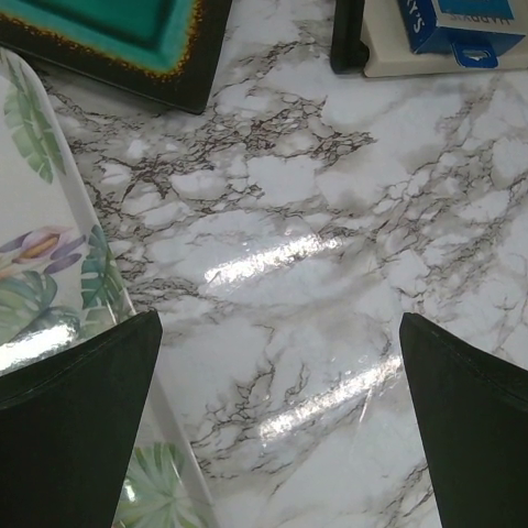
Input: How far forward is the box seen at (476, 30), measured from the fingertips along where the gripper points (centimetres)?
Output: 31.0
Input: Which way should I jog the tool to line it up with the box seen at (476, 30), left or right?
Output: right
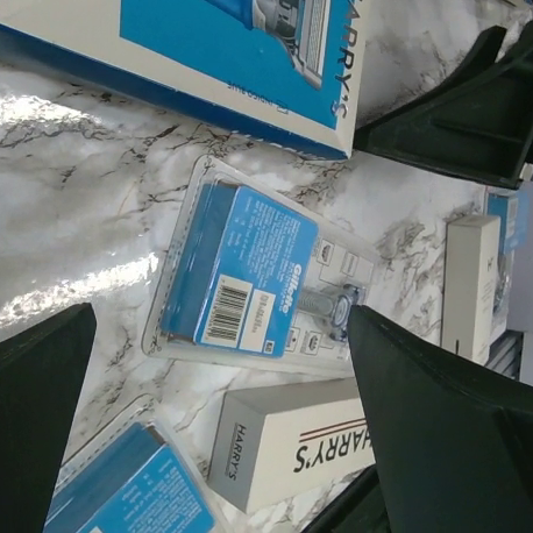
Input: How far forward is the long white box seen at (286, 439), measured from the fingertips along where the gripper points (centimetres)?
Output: 0.6
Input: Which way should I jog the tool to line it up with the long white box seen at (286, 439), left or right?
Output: right
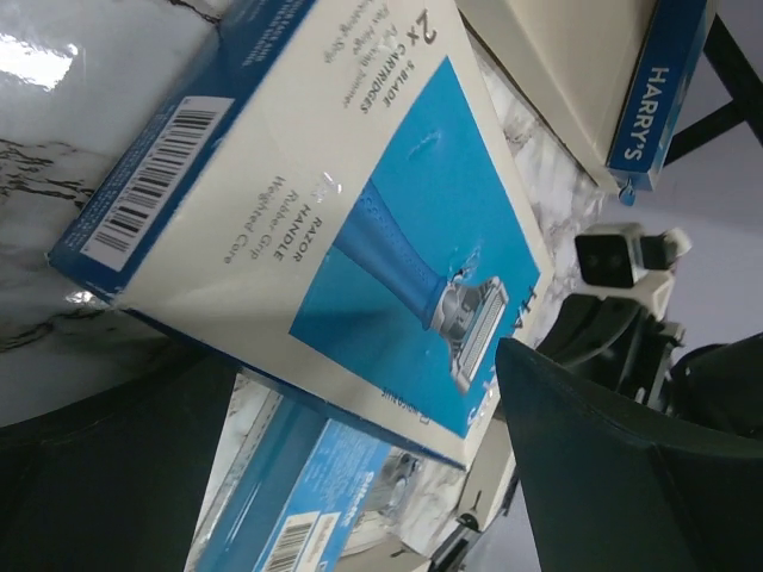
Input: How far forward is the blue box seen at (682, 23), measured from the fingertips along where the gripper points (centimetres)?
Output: 32.2
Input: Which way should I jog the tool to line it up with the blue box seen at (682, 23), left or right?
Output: right
